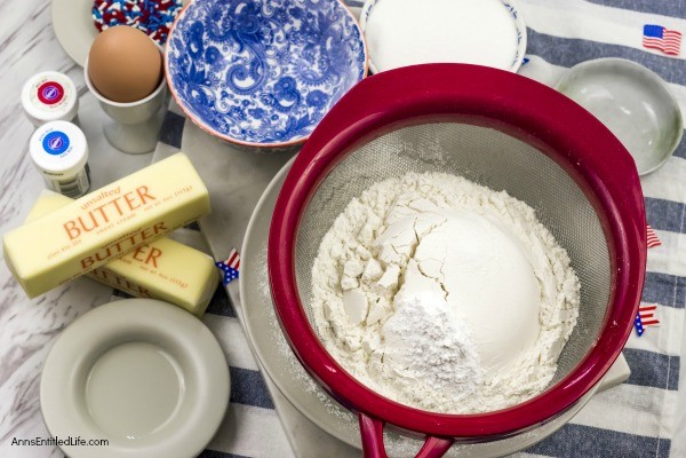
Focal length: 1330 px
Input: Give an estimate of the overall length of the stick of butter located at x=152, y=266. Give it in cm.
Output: Somewhere around 11.6 centimeters.
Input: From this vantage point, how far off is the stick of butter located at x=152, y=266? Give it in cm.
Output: Roughly 77.4 centimeters.
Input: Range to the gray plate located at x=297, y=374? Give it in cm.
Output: 73.1 centimeters.
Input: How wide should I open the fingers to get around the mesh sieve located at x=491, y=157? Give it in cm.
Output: Around 21.0 centimeters, I'd say.
